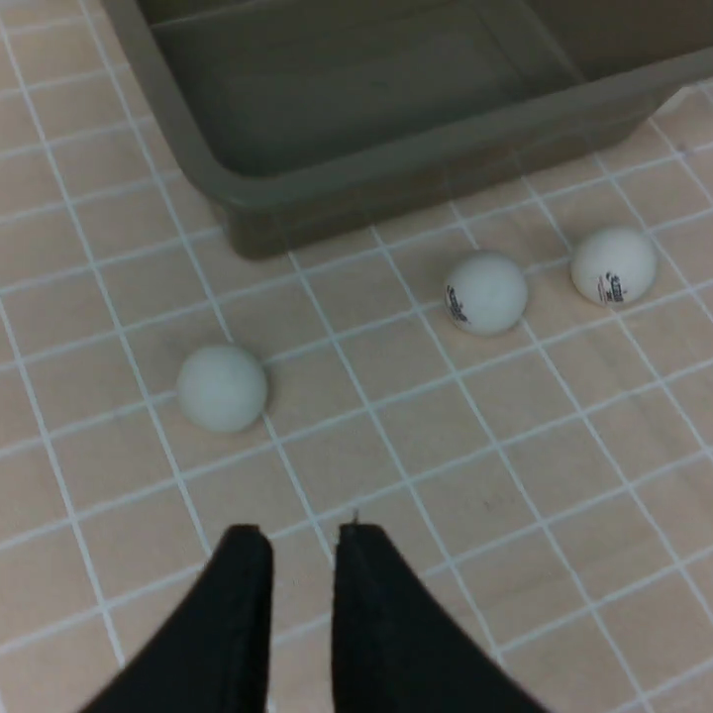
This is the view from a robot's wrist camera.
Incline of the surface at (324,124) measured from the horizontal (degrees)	0°
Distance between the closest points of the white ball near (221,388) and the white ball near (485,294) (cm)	10 cm
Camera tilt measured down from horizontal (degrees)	60°
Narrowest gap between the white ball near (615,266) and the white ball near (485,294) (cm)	4 cm
